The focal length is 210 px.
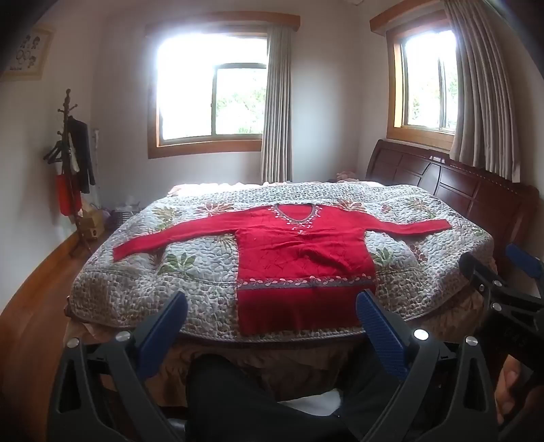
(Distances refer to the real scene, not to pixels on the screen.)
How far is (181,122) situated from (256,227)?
7.249 ft

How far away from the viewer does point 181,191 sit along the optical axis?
1.744 metres

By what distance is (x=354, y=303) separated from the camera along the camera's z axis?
50.0 cm

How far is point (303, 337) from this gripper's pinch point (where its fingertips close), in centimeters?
40.7

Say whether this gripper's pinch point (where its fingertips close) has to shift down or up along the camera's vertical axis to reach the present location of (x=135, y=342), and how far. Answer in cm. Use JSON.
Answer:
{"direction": "down", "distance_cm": 2.2}

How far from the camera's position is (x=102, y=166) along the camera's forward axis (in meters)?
2.028

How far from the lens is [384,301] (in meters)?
0.516

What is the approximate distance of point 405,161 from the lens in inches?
61.41

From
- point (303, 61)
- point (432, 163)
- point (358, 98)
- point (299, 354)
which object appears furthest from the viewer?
point (358, 98)

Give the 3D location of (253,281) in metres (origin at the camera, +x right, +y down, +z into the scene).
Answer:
(-0.047, 0.128, 0.523)

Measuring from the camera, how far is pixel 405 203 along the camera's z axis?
893mm

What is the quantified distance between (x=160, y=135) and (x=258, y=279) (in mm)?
2502

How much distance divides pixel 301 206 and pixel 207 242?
1.409 ft

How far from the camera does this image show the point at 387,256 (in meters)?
0.585

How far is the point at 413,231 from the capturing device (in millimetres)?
727

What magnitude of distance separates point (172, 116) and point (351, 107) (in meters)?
2.287

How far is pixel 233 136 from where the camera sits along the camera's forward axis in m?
2.335

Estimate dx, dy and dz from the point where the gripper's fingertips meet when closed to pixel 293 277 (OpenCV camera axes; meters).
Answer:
(0.057, 0.087, 0.407)

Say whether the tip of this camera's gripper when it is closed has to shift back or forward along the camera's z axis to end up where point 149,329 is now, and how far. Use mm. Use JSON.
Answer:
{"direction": "back", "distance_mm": 40}

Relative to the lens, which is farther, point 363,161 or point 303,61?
point 363,161

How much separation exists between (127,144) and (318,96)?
2.474 metres

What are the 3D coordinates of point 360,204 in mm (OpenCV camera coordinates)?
(427, -130, 936)

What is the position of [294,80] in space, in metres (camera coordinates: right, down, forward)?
(0.268, -1.779, 1.988)

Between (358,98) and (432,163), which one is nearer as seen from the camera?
(432,163)

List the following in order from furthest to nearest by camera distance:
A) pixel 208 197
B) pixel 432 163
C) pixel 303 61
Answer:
pixel 303 61, pixel 432 163, pixel 208 197

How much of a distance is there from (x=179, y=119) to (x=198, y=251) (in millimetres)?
2294

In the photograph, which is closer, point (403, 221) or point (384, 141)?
point (403, 221)
